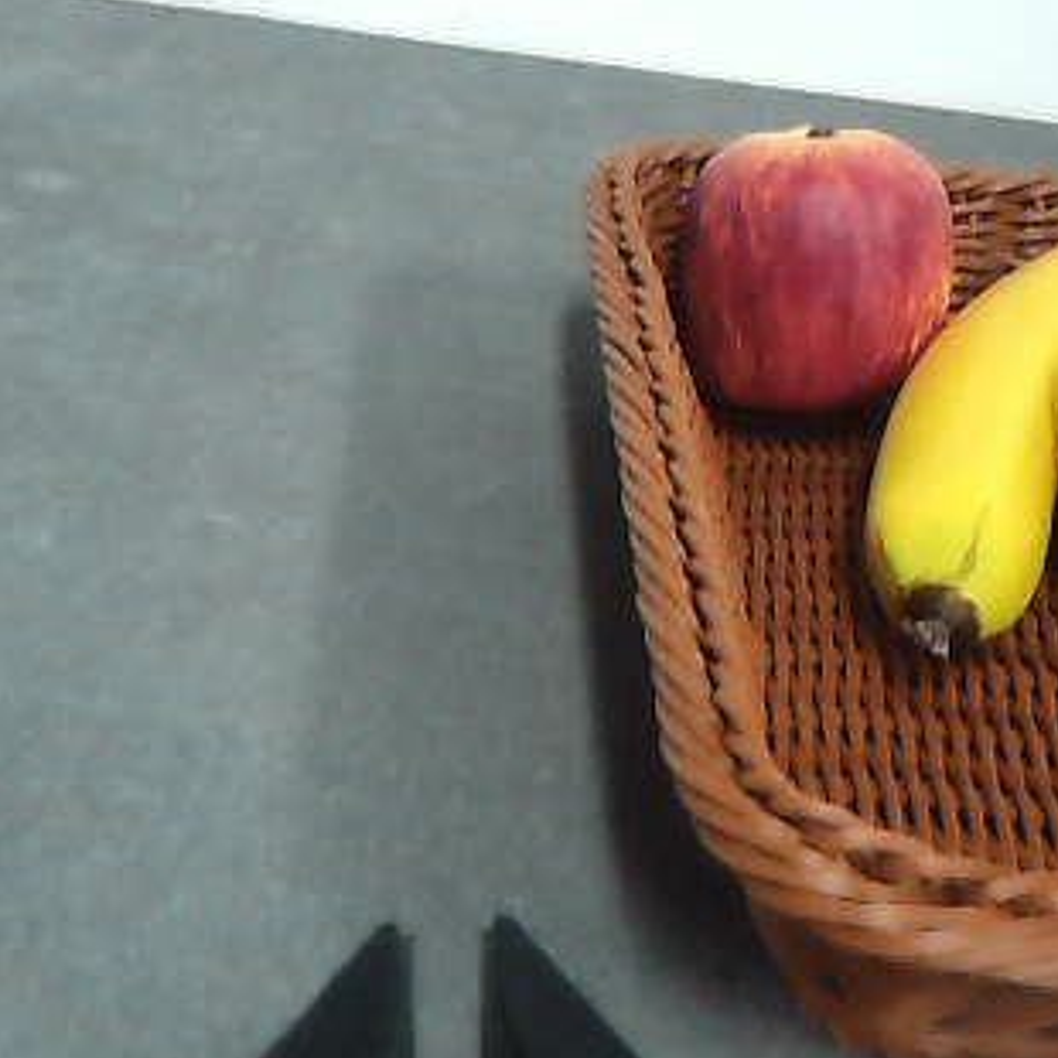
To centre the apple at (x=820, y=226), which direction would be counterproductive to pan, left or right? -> left
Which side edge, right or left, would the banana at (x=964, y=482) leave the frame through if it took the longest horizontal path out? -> left
